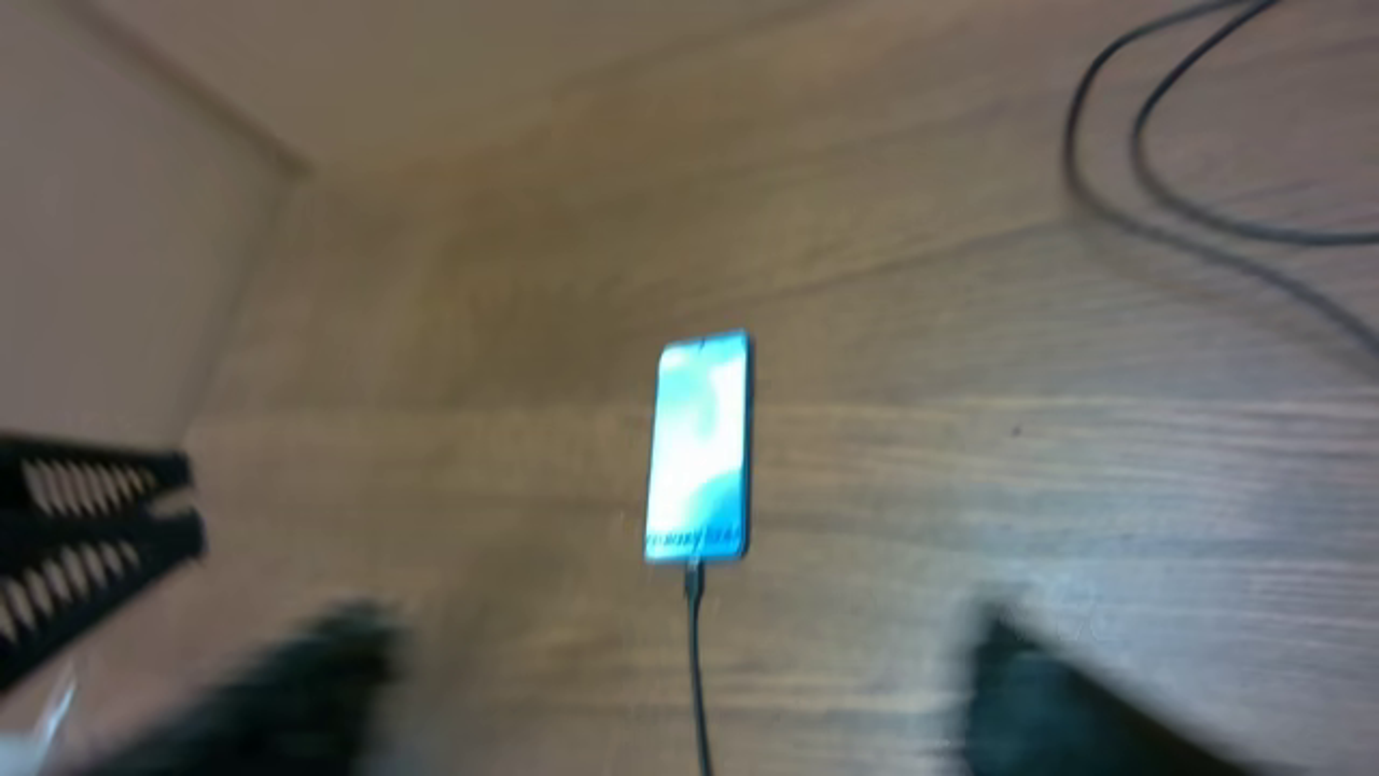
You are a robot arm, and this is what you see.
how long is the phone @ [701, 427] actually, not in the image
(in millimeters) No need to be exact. about 160 mm
